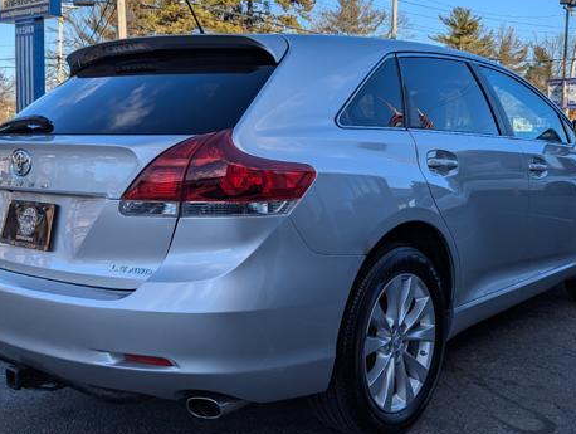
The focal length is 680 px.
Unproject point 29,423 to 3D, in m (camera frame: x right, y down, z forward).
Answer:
(-1.19, 0.94, 3.19)

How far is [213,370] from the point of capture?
225 cm

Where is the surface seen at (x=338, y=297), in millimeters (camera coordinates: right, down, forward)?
(185, 291, 2494)

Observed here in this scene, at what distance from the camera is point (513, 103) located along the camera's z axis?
4.08 meters

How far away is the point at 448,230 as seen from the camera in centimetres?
310

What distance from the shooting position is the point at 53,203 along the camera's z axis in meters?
2.53

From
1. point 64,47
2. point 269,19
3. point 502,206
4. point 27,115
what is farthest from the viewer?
point 64,47

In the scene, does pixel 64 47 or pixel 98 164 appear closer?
pixel 98 164

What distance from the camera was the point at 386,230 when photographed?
8.82ft

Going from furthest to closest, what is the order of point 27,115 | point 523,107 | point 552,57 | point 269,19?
point 552,57
point 269,19
point 523,107
point 27,115

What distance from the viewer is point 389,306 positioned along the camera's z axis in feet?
9.27

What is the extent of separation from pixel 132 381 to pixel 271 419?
101 cm

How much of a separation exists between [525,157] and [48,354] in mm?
2714

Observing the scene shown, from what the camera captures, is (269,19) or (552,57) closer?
(269,19)

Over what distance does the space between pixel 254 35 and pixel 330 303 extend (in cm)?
113

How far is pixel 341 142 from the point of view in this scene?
2625 mm

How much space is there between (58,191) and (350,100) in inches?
47.0

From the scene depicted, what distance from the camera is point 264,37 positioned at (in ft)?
9.03

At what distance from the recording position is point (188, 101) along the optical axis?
8.45 feet

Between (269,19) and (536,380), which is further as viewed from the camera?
(269,19)

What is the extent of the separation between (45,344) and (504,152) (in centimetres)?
248

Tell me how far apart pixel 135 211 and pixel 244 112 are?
0.52m

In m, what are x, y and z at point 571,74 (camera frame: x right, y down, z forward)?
(21.72, -10.88, 51.71)
